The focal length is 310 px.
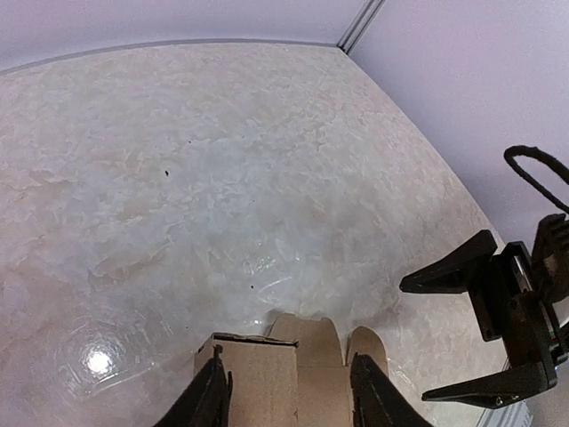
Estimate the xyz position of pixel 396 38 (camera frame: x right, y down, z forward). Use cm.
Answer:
(27.0, -42.5, 64.7)

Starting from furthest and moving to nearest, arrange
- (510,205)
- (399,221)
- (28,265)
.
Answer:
1. (510,205)
2. (399,221)
3. (28,265)

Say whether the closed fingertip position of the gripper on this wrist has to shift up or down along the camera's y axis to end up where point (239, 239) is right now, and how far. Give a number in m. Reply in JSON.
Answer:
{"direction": "up", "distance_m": 0.026}

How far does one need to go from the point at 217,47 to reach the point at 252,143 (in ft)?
0.74

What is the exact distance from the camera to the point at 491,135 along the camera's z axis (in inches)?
22.09

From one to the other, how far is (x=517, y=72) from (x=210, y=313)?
684 mm

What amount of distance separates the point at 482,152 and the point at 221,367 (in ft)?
2.30

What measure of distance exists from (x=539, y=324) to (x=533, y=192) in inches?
21.17

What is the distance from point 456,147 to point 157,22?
2.150 feet

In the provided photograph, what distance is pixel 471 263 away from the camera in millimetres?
200

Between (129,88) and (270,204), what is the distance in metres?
0.24

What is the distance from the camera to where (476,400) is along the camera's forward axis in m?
0.16

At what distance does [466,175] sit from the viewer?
635 mm

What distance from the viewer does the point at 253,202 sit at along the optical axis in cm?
33.2

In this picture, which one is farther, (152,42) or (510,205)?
(510,205)

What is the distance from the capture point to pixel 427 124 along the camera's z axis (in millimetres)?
672

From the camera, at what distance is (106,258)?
0.23m

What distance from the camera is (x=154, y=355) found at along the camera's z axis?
212 mm

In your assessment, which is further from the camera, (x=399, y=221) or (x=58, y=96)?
(x=399, y=221)

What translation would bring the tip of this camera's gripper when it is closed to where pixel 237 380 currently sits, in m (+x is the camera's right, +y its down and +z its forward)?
(-0.026, 0.036, 0.052)

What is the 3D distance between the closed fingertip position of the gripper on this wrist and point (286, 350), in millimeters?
76

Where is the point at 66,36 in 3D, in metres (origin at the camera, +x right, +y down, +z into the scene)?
(-0.318, -0.258, 0.325)

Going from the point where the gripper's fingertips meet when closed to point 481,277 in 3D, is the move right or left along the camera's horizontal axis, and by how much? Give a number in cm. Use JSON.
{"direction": "right", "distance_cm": 14.9}

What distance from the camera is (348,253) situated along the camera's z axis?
0.35 meters

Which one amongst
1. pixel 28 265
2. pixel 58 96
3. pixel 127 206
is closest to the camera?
pixel 28 265

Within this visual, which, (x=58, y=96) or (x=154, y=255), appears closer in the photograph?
(x=154, y=255)

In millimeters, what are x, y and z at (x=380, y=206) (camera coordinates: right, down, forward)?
(131, -10, 419)
